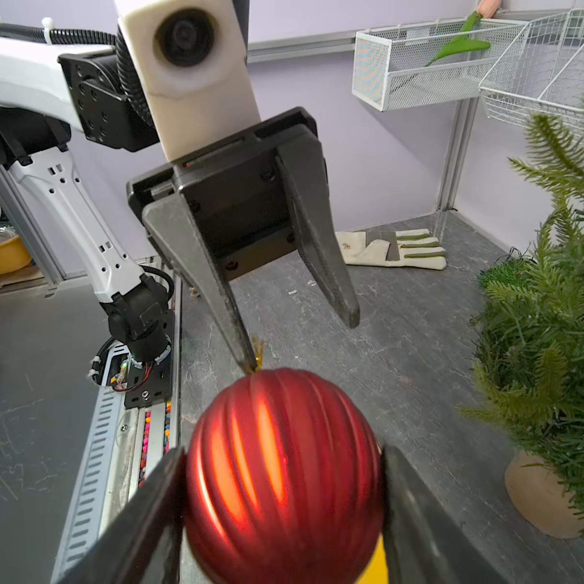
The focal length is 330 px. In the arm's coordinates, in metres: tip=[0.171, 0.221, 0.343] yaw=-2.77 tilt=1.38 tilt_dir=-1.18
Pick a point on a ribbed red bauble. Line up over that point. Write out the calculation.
Ribbed red bauble: pixel (282, 518)
Going straight down, the gripper lands at: (279, 470)
Error right in the picture ~ 0.003 m
Error up in the picture ~ -0.019 m
Picture right, in the arm's axes = (cos(yaw), sin(yaw)) = (cos(-2.77), sin(-2.77)) = (-0.932, -0.363)
Picture up, in the arm's axes = (-sin(yaw), cos(yaw)) = (0.363, -0.932)
Move = error right * picture right + error up * picture up = 0.003 * (-0.932, -0.363) + (-0.019) * (0.363, -0.932) = (-0.010, 0.017) m
Target = tip + move = (0.171, 0.221) + (-0.010, 0.017) = (0.161, 0.238) m
Distance to move = sqrt((-0.010)**2 + 0.017**2) = 0.01972 m
Lined up to begin with (within 0.02 m)? 0.01972 < 0.02, so yes
